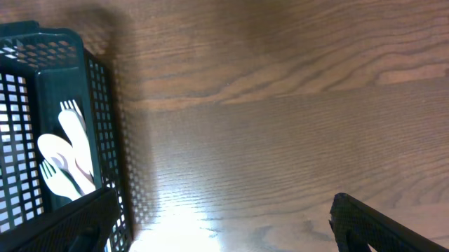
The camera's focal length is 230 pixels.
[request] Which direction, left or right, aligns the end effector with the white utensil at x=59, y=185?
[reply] Left, no doubt.
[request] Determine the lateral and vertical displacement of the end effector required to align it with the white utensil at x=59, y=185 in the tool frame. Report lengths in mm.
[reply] Move 208 mm left and 118 mm down.
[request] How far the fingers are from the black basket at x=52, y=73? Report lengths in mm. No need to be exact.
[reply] That's about 336 mm.
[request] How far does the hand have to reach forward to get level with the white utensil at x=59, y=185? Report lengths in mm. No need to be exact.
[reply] Approx. 156 mm.
